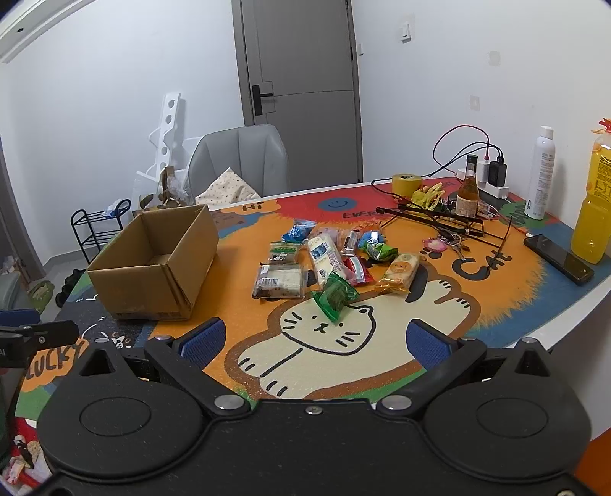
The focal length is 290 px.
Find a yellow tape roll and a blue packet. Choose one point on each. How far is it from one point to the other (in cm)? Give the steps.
Yellow tape roll: at (404, 183), depth ≈ 67.3 cm
Blue packet: at (372, 236), depth ≈ 48.7 cm
Difference in the image plane ≈ 19.0 cm
Depth difference = 67.3 - 48.7 = 18.6 cm
Distance = √(difference in the image plane² + depth difference²) = √(19.0² + 18.6²) = 26.6 cm
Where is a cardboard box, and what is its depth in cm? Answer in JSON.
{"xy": [151, 271], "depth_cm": 32.6}
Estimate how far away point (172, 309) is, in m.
0.359
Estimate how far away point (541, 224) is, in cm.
53.5
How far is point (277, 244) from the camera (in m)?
0.503
